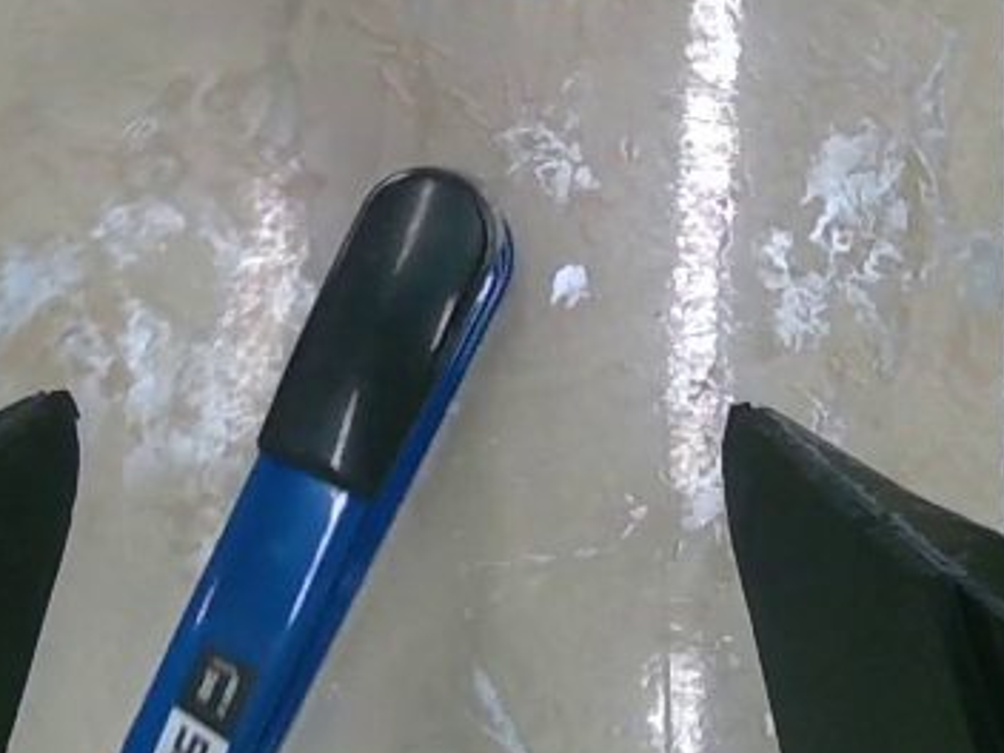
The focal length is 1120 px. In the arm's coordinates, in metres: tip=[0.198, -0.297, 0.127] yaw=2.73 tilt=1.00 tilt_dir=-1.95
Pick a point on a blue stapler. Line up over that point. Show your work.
Blue stapler: pixel (420, 278)
Spot straight below the gripper: (426, 434)
Error right in the picture ≈ -0.001 m
Error up in the picture ≈ 0.029 m
Picture right, in the arm's axes = (cos(yaw), sin(yaw)) = (cos(2.73), sin(2.73)) = (-0.916, 0.400)
Picture up, in the arm's axes = (-sin(yaw), cos(yaw)) = (-0.400, -0.916)
Move = error right × picture right + error up × picture up = -0.001 × (-0.916, 0.400) + 0.029 × (-0.400, -0.916) = (-0.011, -0.027) m
Target = tip + move = (0.198, -0.297) + (-0.011, -0.027) = (0.187, -0.324) m
Length of the move = √((-0.011)² + (-0.027)²) = 0.029 m
Lined up to begin with (within 0.02 m)? 0.029 ≥ 0.02, so no
